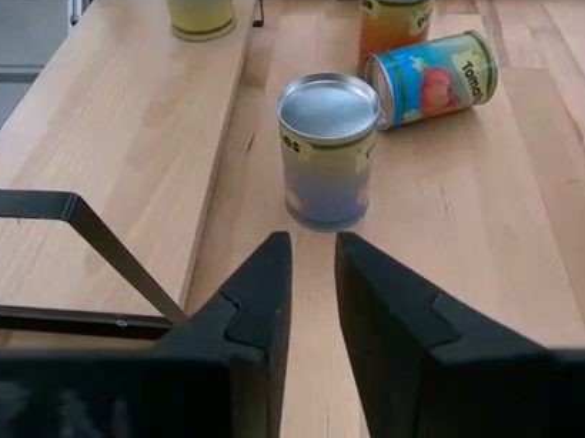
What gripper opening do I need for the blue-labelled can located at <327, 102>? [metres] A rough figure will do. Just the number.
0.06
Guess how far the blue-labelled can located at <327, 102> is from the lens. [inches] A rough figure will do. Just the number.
12
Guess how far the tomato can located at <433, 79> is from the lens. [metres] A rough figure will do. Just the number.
0.38
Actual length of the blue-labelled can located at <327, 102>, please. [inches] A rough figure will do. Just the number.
5
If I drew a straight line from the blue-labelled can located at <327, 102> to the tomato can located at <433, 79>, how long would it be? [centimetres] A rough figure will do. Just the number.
12
